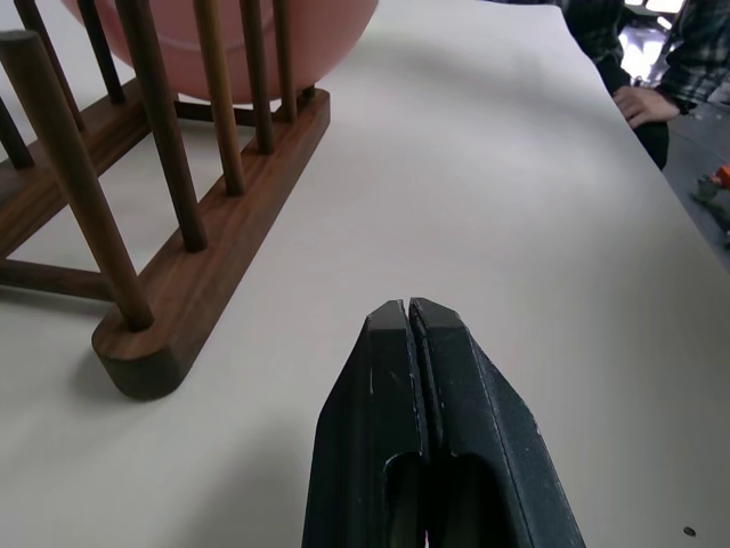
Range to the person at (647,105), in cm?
~87.5cm.

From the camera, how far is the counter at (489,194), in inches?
~9.1in.

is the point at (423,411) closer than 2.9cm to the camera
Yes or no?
No.

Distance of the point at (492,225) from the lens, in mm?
~210mm.

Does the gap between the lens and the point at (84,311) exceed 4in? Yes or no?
Yes.

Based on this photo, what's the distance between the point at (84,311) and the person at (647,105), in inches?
~40.6in.

